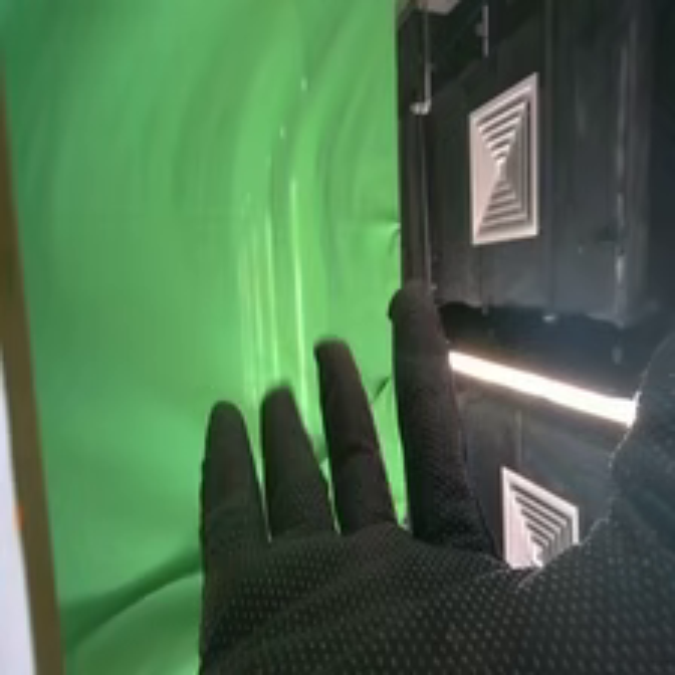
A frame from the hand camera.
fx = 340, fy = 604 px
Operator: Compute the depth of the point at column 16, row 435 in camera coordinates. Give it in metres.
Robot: Roughly 0.366 m from the viewpoint.
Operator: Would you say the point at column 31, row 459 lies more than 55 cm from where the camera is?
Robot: No
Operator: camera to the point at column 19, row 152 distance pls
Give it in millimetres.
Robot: Maybe 820 mm.
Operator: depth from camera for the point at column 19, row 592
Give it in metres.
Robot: I'd estimate 0.350 m.
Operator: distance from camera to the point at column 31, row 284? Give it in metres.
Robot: Looks like 0.858 m.
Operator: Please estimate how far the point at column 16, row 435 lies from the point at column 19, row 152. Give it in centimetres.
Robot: approx 69.7 cm
